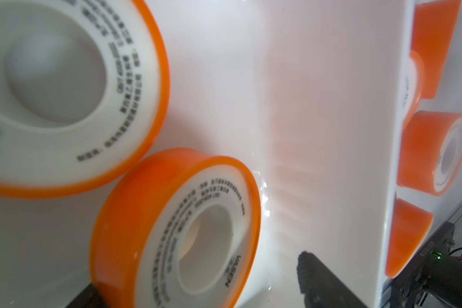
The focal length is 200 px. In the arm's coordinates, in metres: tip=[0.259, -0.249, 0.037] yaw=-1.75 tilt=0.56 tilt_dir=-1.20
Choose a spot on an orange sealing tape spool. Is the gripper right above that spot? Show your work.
Orange sealing tape spool: pixel (436, 132)
Spot straight below the gripper: (222, 263)
Error right in the image ≈ 0.187 m
Error up in the image ≈ 0.052 m
Image right, in the arm's axes = (cos(yaw), sin(yaw)) = (cos(-1.75), sin(-1.75)) = (-0.178, -0.984)
Image up, in the arm's axes = (-sin(yaw), cos(yaw)) = (0.984, -0.178)
Move = error right × image right + error up × image up = 0.187 × (-0.178, -0.984) + 0.052 × (0.984, -0.178) = (0.018, -0.193) m
Target = tip + move = (0.259, -0.249) + (0.018, -0.193) = (0.277, -0.442) m
Length of the move = √(0.018² + (-0.193)²) = 0.194 m
Lined up (within 0.02 m)? 0.194 ≥ 0.02, so no
